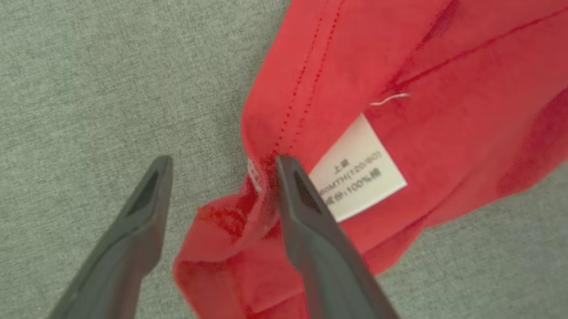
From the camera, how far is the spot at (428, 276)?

14.2 cm

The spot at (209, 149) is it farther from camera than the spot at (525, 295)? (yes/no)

no

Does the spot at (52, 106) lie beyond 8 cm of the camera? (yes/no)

yes

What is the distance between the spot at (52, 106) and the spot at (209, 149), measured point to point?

6.1 cm

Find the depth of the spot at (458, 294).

14.5 cm

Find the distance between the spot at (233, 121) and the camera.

12.7 cm

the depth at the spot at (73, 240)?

11.8 cm

